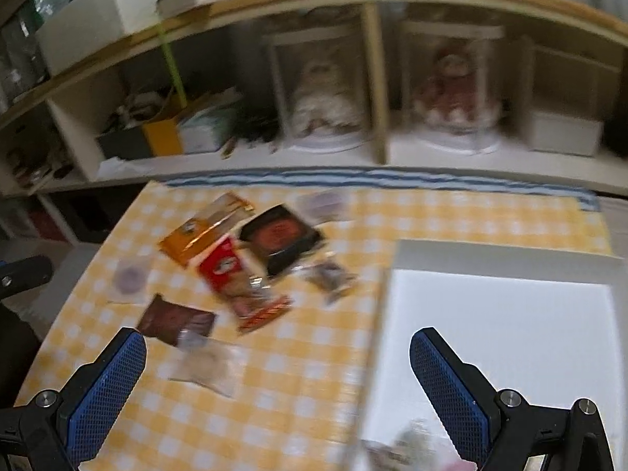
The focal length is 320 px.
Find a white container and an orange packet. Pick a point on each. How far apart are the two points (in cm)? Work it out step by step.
White container: at (120, 6), depth ≈ 35.9 cm
Orange packet: at (212, 222), depth ≈ 41.9 cm
Gap across the image ≈ 37.3 cm
Depth gap = 41.9 - 35.9 = 6.0 cm
Distance = sqrt(gap across the image^2 + depth gap^2) = sqrt(37.3^2 + 6.0^2) = 37.8 cm
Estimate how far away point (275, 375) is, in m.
0.29
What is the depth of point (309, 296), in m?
0.34
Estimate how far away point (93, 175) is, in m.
0.70
